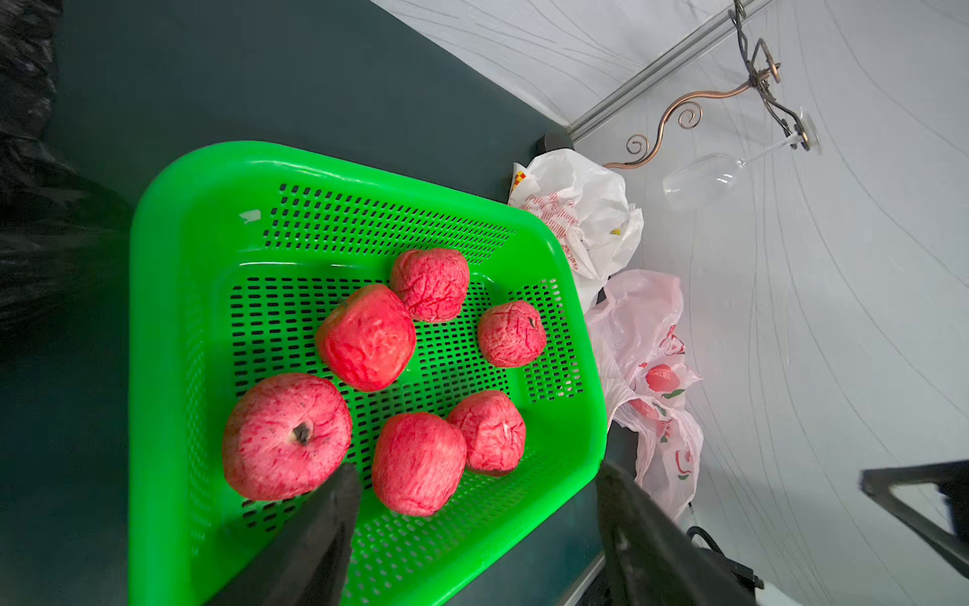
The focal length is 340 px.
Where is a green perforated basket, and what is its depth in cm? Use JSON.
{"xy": [158, 313], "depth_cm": 14.9}
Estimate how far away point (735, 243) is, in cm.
62.4
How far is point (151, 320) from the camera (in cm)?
14.6
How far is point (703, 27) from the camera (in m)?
0.61
